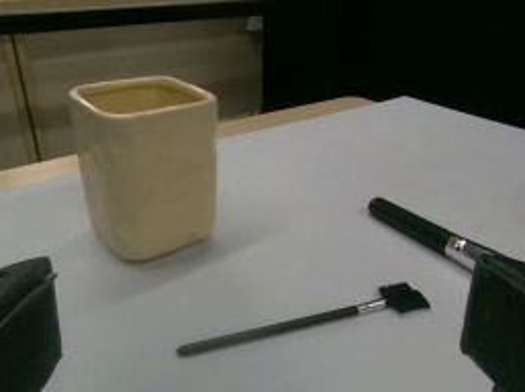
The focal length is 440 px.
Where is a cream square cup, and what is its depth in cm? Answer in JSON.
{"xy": [146, 162], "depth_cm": 27.3}
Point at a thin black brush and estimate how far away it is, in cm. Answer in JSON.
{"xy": [305, 323], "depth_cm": 26.7}
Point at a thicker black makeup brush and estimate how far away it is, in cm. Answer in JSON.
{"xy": [427, 231], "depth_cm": 33.5}
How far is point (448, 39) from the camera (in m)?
1.081
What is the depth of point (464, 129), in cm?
56.9
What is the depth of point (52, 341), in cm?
8.5
